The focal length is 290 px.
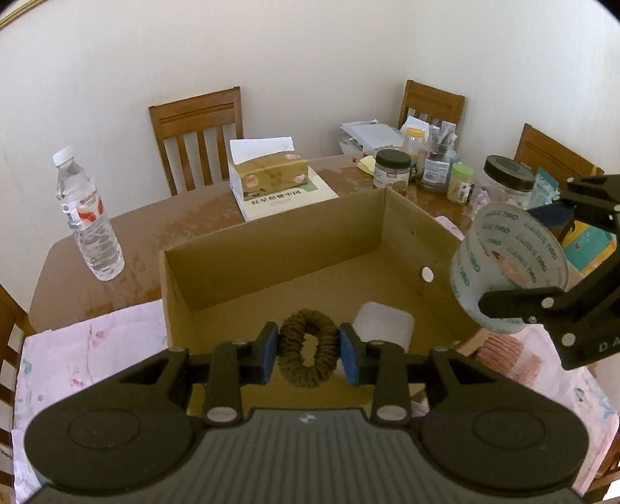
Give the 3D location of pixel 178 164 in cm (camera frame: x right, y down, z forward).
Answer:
(-54.7, -40.8, 109.6)

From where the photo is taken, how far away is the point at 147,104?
0.911 meters

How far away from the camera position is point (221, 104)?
1.016m

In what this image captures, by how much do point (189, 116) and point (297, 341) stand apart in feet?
3.783

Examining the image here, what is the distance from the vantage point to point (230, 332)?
322mm

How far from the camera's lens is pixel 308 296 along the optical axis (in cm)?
36.3

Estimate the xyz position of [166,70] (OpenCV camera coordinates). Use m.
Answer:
(-0.555, -0.753, 0.858)

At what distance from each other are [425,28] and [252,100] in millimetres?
959

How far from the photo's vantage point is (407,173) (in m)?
0.523

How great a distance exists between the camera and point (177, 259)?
287 millimetres

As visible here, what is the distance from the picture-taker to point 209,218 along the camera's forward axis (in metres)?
0.506

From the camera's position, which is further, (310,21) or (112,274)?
(310,21)

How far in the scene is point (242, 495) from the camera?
3.5 centimetres

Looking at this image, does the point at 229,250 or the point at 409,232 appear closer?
the point at 229,250

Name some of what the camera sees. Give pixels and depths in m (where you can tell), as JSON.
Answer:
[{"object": "water bottle", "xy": [87, 217]}, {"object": "open cardboard box", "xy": [271, 248], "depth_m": 0.337}, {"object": "tissue box", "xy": [267, 171], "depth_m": 0.489}, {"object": "dark brown hair scrunchie", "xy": [308, 333]}, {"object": "pink cloth", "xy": [89, 349], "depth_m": 0.284}]

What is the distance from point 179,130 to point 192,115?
0.082 meters

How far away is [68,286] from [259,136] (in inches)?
41.59

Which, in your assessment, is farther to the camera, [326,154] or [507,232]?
[326,154]
